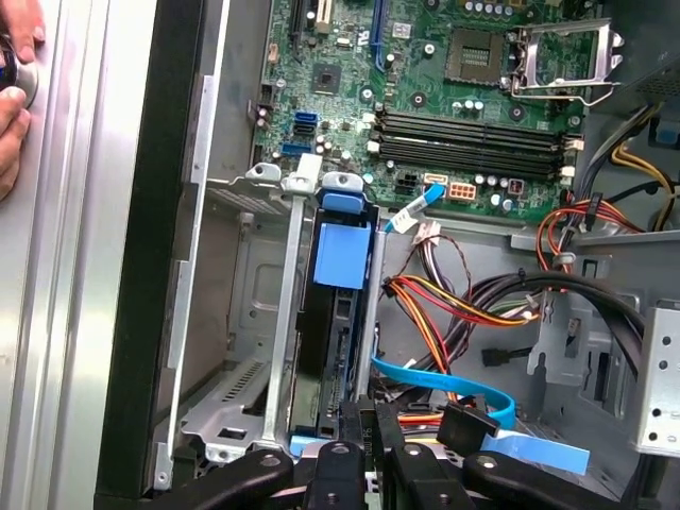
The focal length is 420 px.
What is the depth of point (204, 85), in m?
0.17
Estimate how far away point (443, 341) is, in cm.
27.2
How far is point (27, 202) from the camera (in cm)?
34.7
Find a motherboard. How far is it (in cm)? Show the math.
Position in the image: (390, 89)
Endpoints: (263, 83), (583, 114)
Size in the image = sqrt((583 - 263)**2 + (114 - 83)**2) = 321 px
True size ~ 24.8 cm
Depth = focal length * true size / size in the image = 420 * 24.8 / 321 = 32.4 cm
